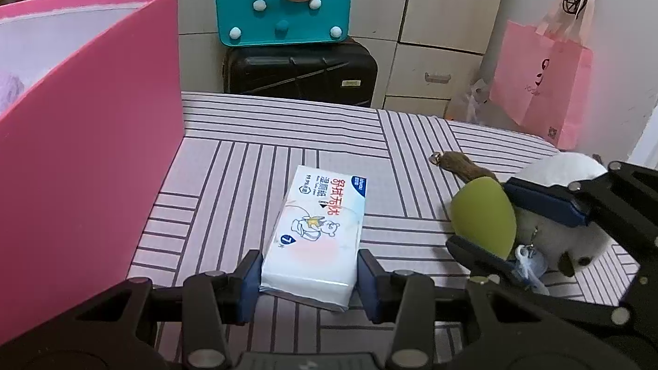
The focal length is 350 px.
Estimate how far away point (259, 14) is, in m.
0.682
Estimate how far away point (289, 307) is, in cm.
15.3
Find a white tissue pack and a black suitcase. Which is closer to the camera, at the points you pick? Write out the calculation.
White tissue pack: at (321, 225), depth ≈ 16.6 cm
Black suitcase: at (302, 71), depth ≈ 73.5 cm
Compare the depths: 16.6 < 73.5
Closer to the camera: white tissue pack
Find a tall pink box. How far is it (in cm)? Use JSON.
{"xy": [70, 178], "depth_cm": 9.6}
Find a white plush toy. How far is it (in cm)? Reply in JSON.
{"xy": [568, 174], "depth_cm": 15.5}
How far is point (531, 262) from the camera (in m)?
0.167
